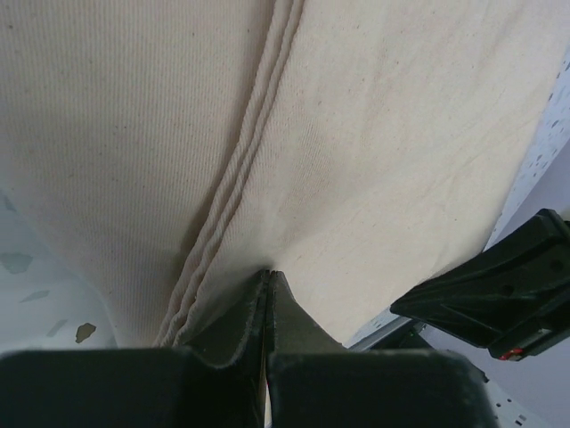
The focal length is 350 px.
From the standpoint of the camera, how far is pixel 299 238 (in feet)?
0.48

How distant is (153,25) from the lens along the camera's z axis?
0.07 m

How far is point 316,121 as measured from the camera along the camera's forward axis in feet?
0.36

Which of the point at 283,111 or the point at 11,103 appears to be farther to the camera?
the point at 283,111

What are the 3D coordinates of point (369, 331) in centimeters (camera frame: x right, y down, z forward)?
(11.4, 16.7, 50.6)

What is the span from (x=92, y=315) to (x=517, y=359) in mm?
285

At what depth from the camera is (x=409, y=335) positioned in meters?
0.63

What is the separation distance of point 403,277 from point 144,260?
0.611 ft

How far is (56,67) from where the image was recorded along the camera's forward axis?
0.07 meters

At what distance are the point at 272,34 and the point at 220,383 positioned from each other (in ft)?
0.27

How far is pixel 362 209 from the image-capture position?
6.66 inches

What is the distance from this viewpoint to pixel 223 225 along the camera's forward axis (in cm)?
10.7

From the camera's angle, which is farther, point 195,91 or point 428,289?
point 428,289

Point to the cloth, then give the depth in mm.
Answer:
(401,134), 141 mm

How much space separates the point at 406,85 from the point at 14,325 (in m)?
0.18

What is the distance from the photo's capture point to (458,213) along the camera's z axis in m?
0.22

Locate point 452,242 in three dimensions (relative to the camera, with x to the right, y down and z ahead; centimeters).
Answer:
(11.1, 1.7, 23.7)

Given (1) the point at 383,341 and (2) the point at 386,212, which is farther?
(1) the point at 383,341
